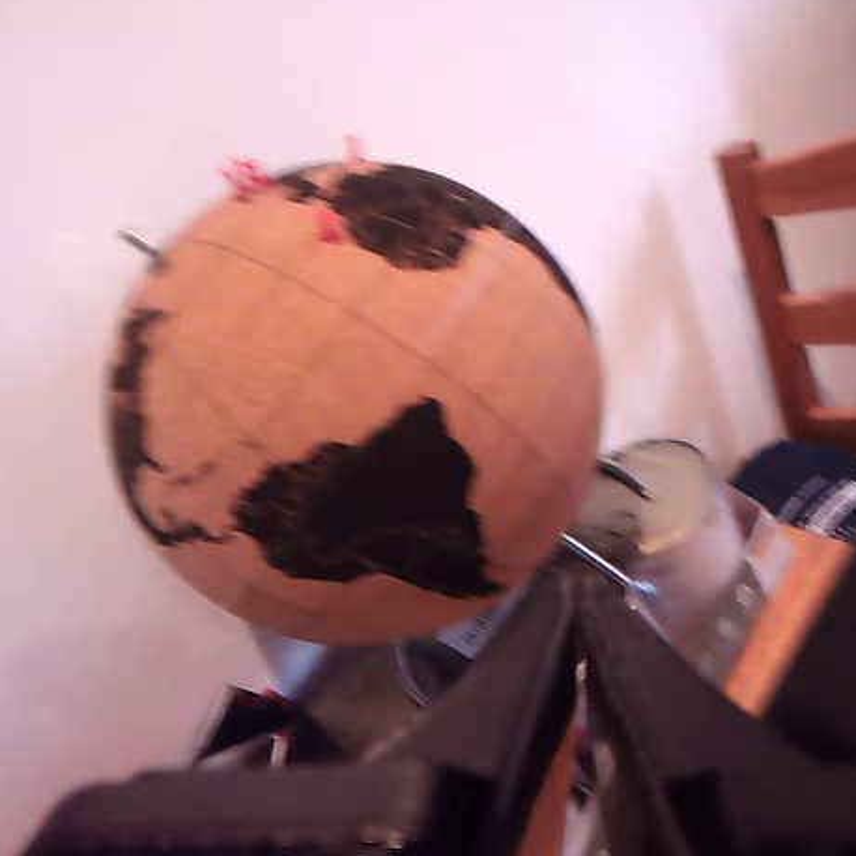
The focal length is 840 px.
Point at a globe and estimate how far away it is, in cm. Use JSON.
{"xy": [356, 378], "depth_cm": 32.6}
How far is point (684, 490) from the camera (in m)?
0.552
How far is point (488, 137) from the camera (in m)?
0.652
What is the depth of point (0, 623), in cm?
46.6
